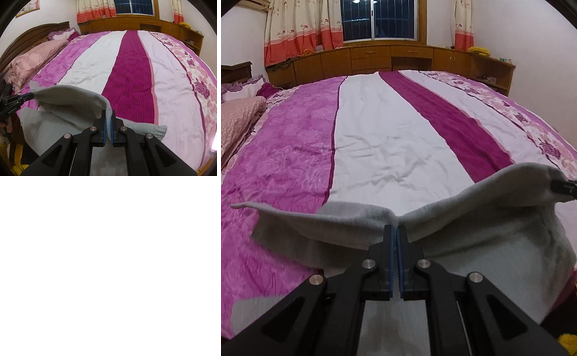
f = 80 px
Say which is nearer to the lens: the spot at pixel (138, 40) or the spot at pixel (161, 54).
(A) the spot at pixel (161, 54)
(B) the spot at pixel (138, 40)
(A) the spot at pixel (161, 54)
What's the distance to the spot at pixel (151, 32) from the camera position?
(A) 98.0 centimeters
(B) 210.3 centimeters
(A) 98.0 centimeters
How far away from the viewer does the spot at pixel (80, 138) sit?
(A) 6.0 centimeters
(B) 12.8 centimeters
(C) 2.8 centimeters
(A) 6.0 centimeters
Roughly how far is the spot at pixel (161, 54) from the spot at pixel (111, 29) in the actual scene?
(A) 198.0 centimeters
(B) 424.0 centimeters
(C) 289.7 centimeters
(D) 135.3 centimeters
(A) 198.0 centimeters
Find the distance between the spot at pixel (80, 131) and the camera.
(A) 9.9 centimeters
(B) 5.2 centimeters
(C) 36.1 centimeters
(D) 18.9 centimeters
(D) 18.9 centimeters
